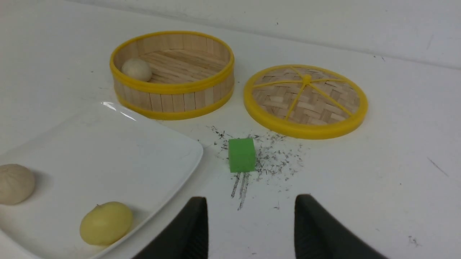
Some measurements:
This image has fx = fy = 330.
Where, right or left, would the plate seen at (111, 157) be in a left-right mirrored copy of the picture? Right.
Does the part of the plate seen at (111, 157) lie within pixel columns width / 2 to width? No.
